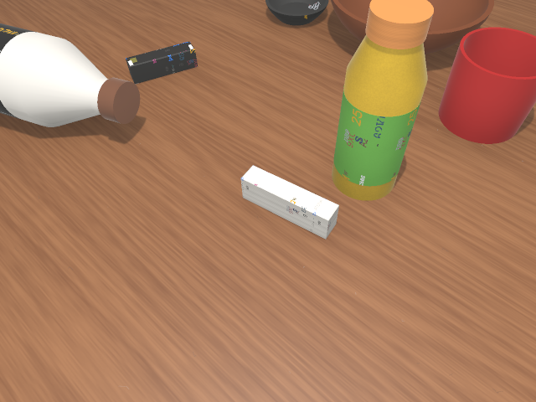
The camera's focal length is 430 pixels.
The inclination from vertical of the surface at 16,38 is 88 degrees.
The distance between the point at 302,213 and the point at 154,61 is 20.0 cm.
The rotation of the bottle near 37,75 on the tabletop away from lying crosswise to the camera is 23 degrees.
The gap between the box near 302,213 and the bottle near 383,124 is 2.5 cm.
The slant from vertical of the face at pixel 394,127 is 0 degrees.
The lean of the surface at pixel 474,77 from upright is 1 degree.
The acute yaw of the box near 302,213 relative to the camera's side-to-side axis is 33 degrees.
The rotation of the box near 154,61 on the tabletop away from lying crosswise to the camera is 25 degrees.
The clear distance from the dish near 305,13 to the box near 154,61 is 9.1 cm.
